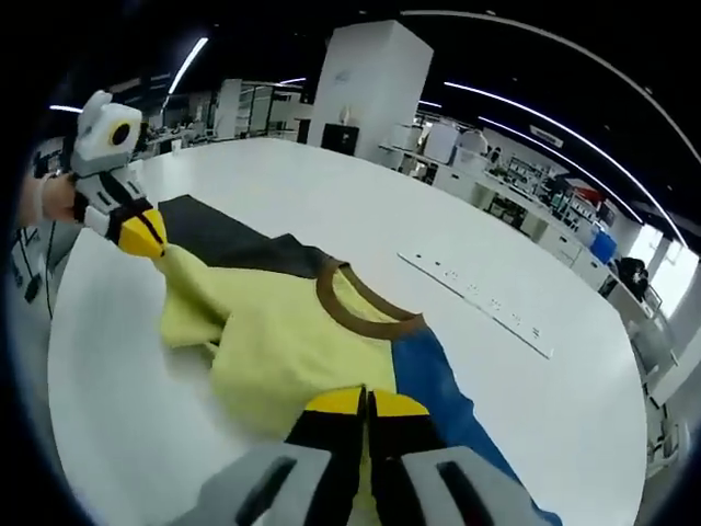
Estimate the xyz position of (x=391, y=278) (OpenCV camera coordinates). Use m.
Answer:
(0.037, -0.004, 0.308)

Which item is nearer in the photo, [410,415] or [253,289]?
[410,415]

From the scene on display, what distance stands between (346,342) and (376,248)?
0.635ft

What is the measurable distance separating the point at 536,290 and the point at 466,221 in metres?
0.297

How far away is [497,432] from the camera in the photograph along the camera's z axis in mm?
157

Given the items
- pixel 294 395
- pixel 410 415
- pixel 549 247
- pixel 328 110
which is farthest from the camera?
pixel 328 110

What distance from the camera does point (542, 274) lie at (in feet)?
1.543

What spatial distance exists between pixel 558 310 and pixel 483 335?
0.267 m

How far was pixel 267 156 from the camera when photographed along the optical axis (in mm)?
797

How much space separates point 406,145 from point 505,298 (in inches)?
92.38

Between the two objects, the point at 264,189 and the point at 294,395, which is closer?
the point at 294,395

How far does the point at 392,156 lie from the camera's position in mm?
2644

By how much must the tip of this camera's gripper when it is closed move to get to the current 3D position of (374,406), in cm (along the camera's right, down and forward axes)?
(-0.7, 0.0, -3.5)

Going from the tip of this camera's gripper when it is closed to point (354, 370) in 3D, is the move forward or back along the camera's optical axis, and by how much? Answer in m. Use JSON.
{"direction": "forward", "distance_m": 0.057}

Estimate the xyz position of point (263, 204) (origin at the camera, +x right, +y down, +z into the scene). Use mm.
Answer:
(-202, -156, 414)

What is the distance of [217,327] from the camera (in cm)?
16.6

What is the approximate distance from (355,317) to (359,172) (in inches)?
27.51

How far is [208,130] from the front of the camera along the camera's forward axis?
3592 mm

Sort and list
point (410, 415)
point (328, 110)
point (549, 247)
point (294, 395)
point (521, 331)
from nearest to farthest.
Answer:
point (410, 415)
point (294, 395)
point (521, 331)
point (549, 247)
point (328, 110)

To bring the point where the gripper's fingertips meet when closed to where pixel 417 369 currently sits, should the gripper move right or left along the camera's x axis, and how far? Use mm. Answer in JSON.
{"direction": "right", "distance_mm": 38}

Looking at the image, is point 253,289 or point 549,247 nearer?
point 253,289

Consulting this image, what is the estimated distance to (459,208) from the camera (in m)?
0.707

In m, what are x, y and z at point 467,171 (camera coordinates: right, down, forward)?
(0.984, -1.052, 1.867)

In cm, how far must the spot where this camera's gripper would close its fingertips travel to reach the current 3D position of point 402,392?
6.5

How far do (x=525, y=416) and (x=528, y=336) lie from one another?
5.42 inches

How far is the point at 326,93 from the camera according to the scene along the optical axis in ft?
7.158

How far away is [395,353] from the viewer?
0.208m
